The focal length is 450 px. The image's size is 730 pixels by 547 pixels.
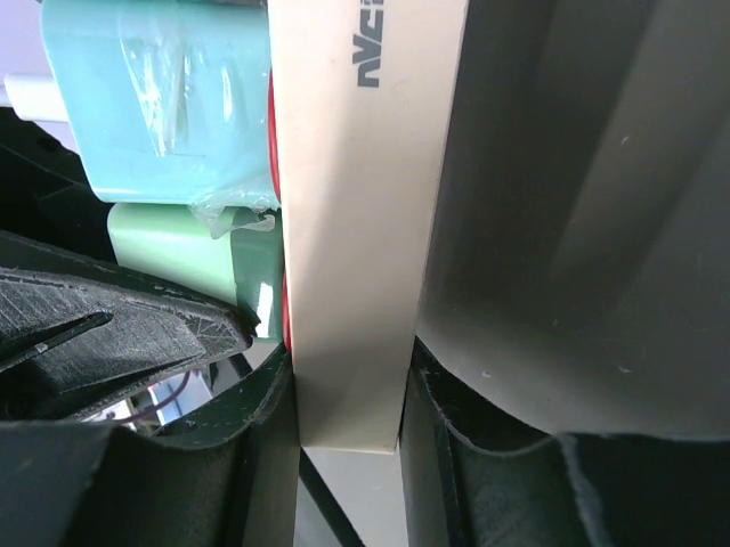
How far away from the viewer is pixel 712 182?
0.08 metres

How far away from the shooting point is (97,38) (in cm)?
8.2

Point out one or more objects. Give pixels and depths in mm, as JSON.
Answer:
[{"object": "power strip", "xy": [348, 228], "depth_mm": 92}]

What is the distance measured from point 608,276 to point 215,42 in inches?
3.76

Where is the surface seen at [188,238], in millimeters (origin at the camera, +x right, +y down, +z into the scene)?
(-42, -9, 107)

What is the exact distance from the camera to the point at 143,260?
11.2 centimetres

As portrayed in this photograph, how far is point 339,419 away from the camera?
0.12m

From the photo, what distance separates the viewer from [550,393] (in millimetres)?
123

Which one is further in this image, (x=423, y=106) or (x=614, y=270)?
(x=614, y=270)

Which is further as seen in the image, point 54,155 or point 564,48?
point 54,155

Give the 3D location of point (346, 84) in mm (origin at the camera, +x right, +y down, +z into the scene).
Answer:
(-3, -33, 77)

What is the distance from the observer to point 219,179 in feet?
0.32

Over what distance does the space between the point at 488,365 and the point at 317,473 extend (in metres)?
0.22

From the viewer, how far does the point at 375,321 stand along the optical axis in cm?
10.5

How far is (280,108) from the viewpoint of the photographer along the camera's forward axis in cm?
7.9

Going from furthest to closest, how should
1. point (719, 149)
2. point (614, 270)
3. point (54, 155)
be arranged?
point (54, 155) → point (614, 270) → point (719, 149)

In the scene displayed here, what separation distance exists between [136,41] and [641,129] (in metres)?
0.10

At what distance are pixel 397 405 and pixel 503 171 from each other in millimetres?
67
